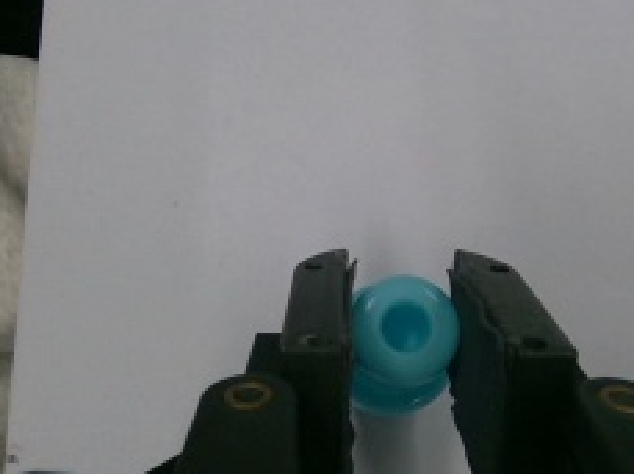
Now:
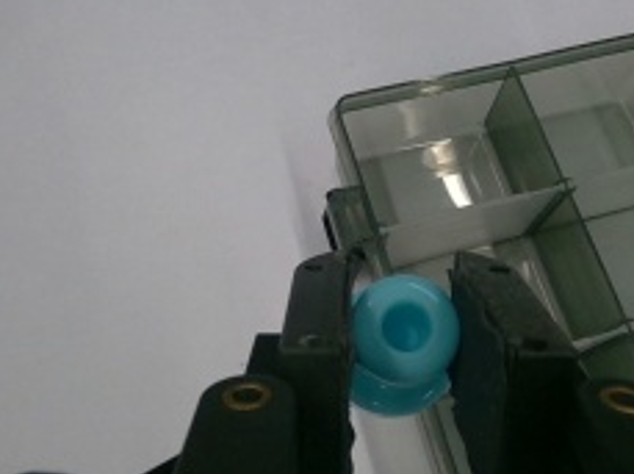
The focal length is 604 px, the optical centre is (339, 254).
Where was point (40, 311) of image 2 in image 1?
hidden
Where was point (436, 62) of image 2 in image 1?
out of view
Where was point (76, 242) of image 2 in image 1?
[385, 191]
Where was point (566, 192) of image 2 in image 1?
out of view
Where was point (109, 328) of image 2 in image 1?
hidden
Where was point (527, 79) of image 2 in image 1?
out of view
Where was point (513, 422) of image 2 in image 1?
on the gripper
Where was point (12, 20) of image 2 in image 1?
out of view
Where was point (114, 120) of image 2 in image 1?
[454, 11]
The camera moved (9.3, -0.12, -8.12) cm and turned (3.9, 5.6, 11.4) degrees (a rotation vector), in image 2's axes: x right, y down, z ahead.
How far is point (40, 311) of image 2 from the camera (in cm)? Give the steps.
Same point in image 1: hidden, so can't triangulate
Depth: about 21.5 cm
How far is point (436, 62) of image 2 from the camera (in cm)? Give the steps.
Same point in image 1: out of view, so can't triangulate
Depth: about 25.7 cm
